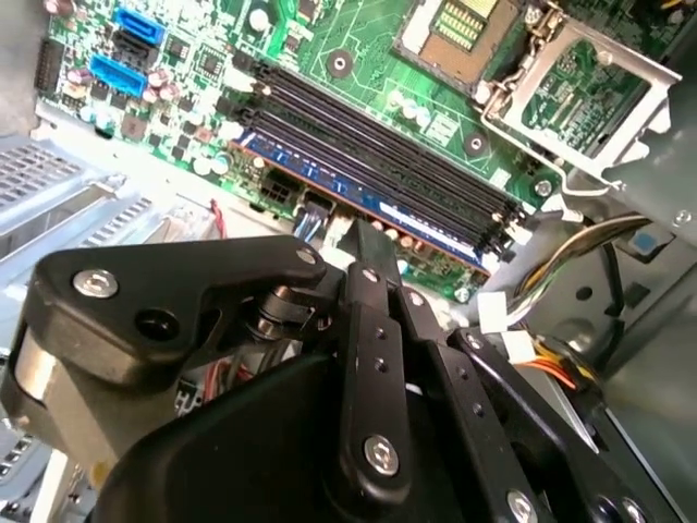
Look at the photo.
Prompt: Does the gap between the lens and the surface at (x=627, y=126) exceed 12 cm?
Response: yes

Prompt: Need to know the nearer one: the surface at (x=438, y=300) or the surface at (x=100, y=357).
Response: the surface at (x=100, y=357)

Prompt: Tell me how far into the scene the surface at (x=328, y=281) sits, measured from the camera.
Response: 11.9 cm

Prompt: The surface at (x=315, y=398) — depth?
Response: 7.8 cm

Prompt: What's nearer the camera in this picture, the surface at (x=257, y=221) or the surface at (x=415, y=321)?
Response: the surface at (x=415, y=321)

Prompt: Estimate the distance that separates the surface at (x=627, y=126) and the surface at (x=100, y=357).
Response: 21.0 cm

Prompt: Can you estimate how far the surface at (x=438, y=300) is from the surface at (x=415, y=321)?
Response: 14.5 cm

